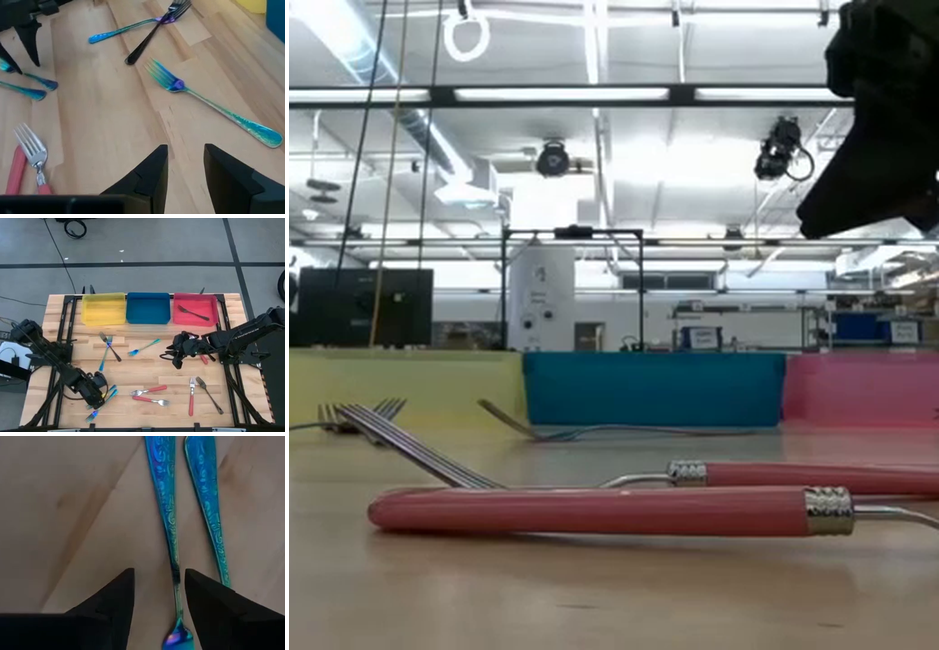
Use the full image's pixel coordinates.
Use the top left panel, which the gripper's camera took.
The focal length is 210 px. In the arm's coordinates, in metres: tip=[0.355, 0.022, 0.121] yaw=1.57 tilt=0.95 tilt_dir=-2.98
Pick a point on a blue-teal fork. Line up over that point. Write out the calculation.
Blue-teal fork: pixel (215, 106)
Spot straight below the gripper: (205, 200)
Gap right in the picture ≈ 0.023 m
Gap up in the picture ≈ 0.112 m
Picture right, in the arm's axes = (cos(yaw), sin(yaw)) = (cos(1.57), sin(1.57)) = (0.001, 1.000)
Picture up, in the arm's axes = (-sin(yaw), cos(yaw)) = (-1.000, 0.001)
Move = gap right × picture right + gap up × picture up = 0.023 × (0.001, 1.000) + 0.112 × (-1.000, 0.001) = (-0.112, 0.023) m
Goal = tip + move = (0.355, 0.022) + (-0.112, 0.023) = (0.243, 0.045) m
Length of the move = √((-0.112)² + 0.023²) = 0.114 m
Lined up to begin with (within 0.02 m)? 0.114 ≥ 0.02, so no
